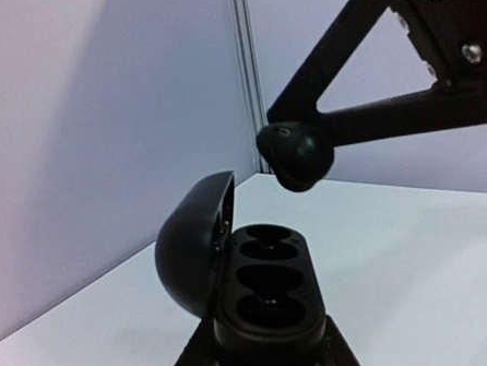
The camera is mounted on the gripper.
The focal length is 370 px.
How wide is the black earbud from the gripper's point of view, in cm? Return JSON.
=> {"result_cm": 1.8}
What distance is there between the open charging case near (268, 302) and the black earbud near (296, 158), in cm? Return JSON.
=> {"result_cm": 4.1}
distance camera the open charging case
Report lengths in cm. Return JSON.
=> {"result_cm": 7.6}
